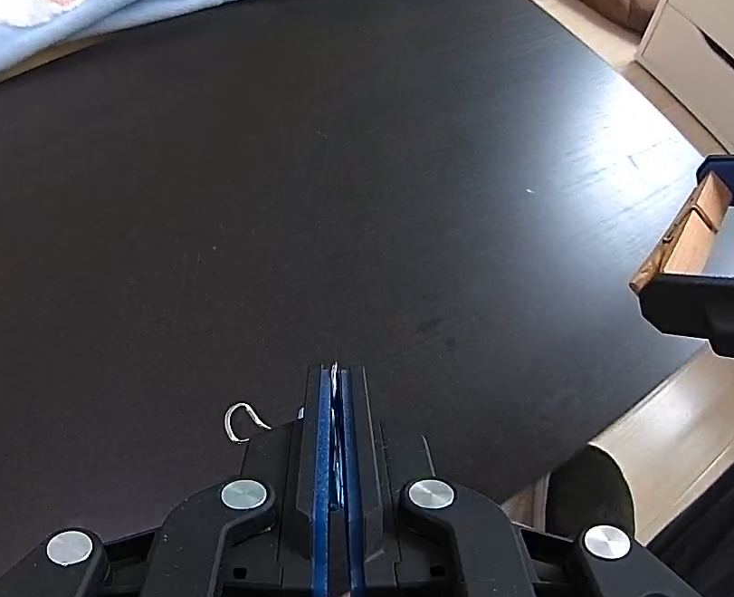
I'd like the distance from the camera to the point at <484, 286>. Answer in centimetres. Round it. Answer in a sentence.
Along the camera's viewing axis, the point at <484, 286> is 28 cm out.

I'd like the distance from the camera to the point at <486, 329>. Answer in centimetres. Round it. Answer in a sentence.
Along the camera's viewing axis, the point at <486, 329> is 27 cm out.

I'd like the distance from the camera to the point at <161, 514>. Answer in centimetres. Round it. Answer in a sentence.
Along the camera's viewing axis, the point at <161, 514> is 21 cm out.

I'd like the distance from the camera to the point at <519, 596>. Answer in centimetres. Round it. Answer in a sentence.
Along the camera's viewing axis, the point at <519, 596> is 6 cm out.

